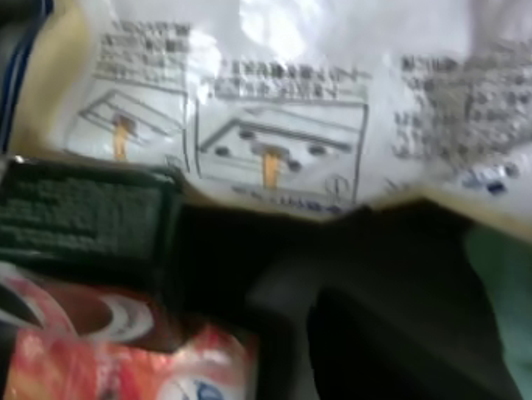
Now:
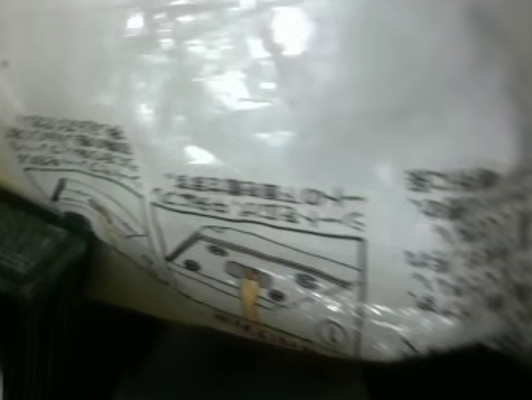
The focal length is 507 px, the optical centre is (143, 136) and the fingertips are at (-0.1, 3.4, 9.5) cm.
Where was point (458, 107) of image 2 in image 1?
[438, 13]
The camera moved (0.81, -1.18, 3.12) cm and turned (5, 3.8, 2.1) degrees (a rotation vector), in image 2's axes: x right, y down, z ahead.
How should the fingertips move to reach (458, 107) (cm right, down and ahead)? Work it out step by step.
Same point in image 1: (438, 13)
Lens distortion: small
Corrected for the turn = (438, 13) rotated by (-5, -3.8, -2.1) degrees = (386, 53)
Parallax in x = 386 - 458 = -72 px
Pixels from centre = 386 - 143 = 243 px
Depth = (focal length × move right - pixels from centre × move ahead) / parallax = (507 × 0.81 - 243 × 3.12) / (-72) = (410.67 - 758.16) / (-72) = -347.49 / (-72) = 4.8 cm
Right of the camera = (x - centre x) × depth / focal length = (458 - 143) × 4.8 / 507 = 3.0 cm
Down from the camera = (y - centre y) × depth / focal length = (107 - 136) × 4.8 / 507 = -0.3 cm
Offset = (right, down, depth) - fingertips = (3.0, -0.3, 4.8) - (-0.1, 3.4, 9.5) = (3.1, -3.7, -4.7) cm
Is that point where the fingertips would close? no
